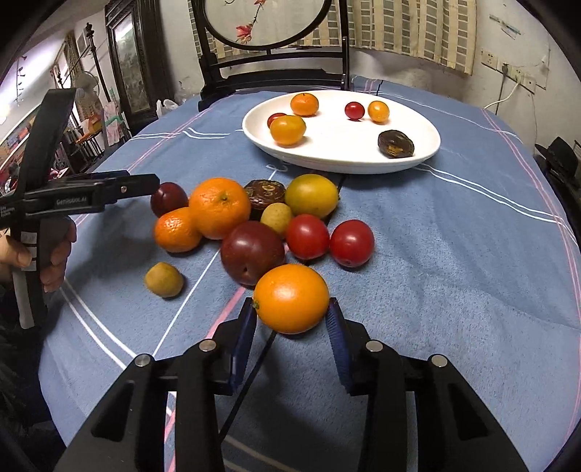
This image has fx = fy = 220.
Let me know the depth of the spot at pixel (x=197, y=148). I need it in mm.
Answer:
293 mm
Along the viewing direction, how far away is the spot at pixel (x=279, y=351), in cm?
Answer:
12.2 cm
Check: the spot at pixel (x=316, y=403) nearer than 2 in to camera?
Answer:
no
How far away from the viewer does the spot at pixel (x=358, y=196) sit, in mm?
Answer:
193 mm
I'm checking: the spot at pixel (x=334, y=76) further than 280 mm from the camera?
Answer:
yes
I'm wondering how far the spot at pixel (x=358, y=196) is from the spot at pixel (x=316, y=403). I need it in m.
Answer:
0.168 m
